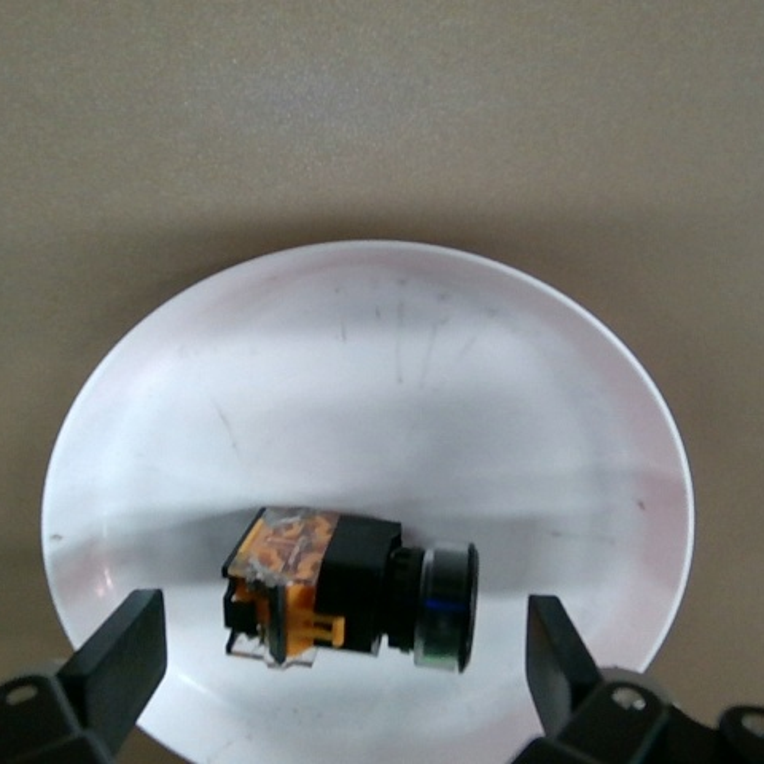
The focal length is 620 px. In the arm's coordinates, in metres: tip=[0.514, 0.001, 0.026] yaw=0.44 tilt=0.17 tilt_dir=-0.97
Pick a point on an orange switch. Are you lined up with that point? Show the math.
Orange switch: pixel (343, 597)
Where the gripper would land: (351, 609)
Offset right in the image ≈ -0.003 m
Offset up in the image ≈ 0.006 m
Image right, in the arm's axes = (cos(yaw), sin(yaw)) = (cos(0.44), sin(0.44)) = (0.905, 0.426)
Image up, in the arm's axes = (-sin(yaw), cos(yaw)) = (-0.426, 0.905)
Move = offset right * image right + offset up * image up = -0.003 * (0.905, 0.426) + 0.006 * (-0.426, 0.905) = (-0.005, 0.004) m
Target = tip + move = (0.514, 0.001) + (-0.005, 0.004) = (0.509, 0.005) m
Length of the move = sqrt((-0.005)^2 + 0.004^2) = 0.006 m
Lined up (within 0.02 m)? 0.006 < 0.02, so yes
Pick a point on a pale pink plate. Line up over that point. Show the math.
Pale pink plate: pixel (357, 366)
Where the gripper would land: (351, 609)
Offset right in the image ≈ 0.003 m
Offset up in the image ≈ 0.060 m
Image right, in the arm's axes = (cos(yaw), sin(yaw)) = (cos(0.44), sin(0.44)) = (0.905, 0.426)
Image up, in the arm's axes = (-sin(yaw), cos(yaw)) = (-0.426, 0.905)
Move = offset right * image right + offset up * image up = 0.003 * (0.905, 0.426) + 0.060 * (-0.426, 0.905) = (-0.023, 0.056) m
Target = tip + move = (0.514, 0.001) + (-0.023, 0.056) = (0.491, 0.057) m
Length of the move = sqrt((-0.023)^2 + 0.056^2) = 0.061 m
Lined up to begin with (within 0.02 m)? 0.061 >= 0.02, so no
